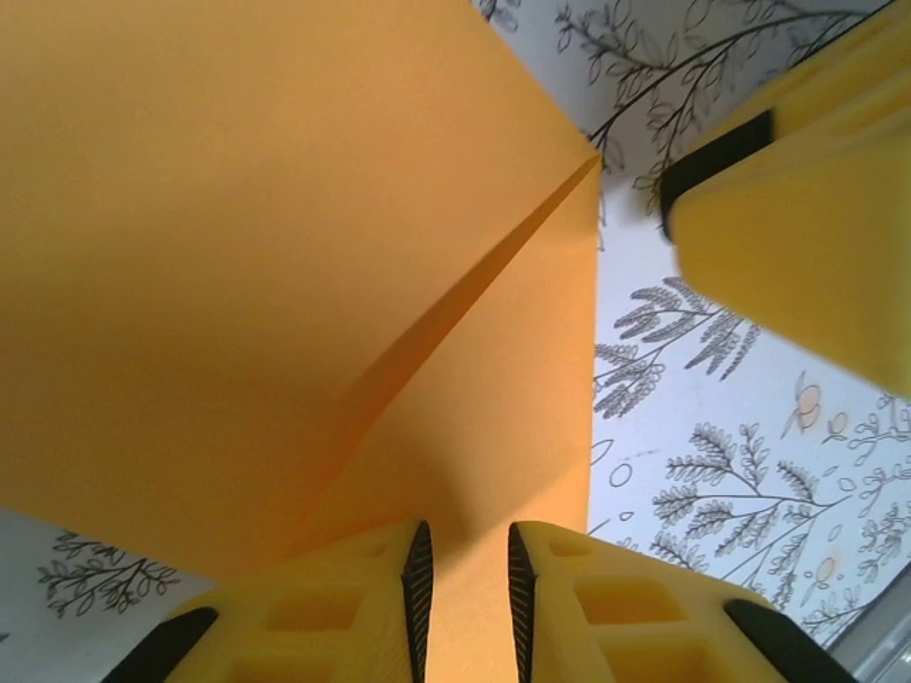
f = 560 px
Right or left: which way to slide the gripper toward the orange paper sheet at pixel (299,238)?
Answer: It's left for the orange paper sheet at pixel (299,238).
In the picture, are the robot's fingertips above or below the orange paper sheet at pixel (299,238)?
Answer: In the picture, the robot's fingertips are below the orange paper sheet at pixel (299,238).
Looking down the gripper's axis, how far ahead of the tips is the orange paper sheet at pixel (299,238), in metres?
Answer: Something like 0.013 metres.
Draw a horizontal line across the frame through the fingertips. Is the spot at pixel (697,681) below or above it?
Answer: In the frame, the spot at pixel (697,681) is below the fingertips.
